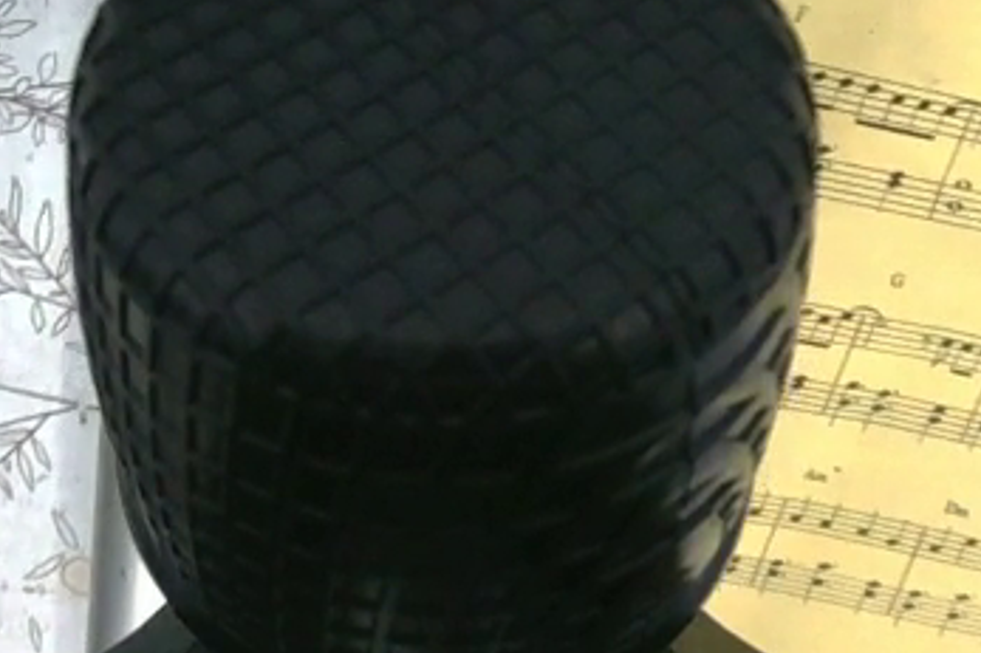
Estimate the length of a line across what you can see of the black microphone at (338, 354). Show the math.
True size ≈ 4.5 cm
Edges: (89, 354), (792, 354)
Apparent size = 792 − 89 = 703 px
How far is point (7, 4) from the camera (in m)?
0.194
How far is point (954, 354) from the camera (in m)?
0.232
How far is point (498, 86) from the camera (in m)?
0.076
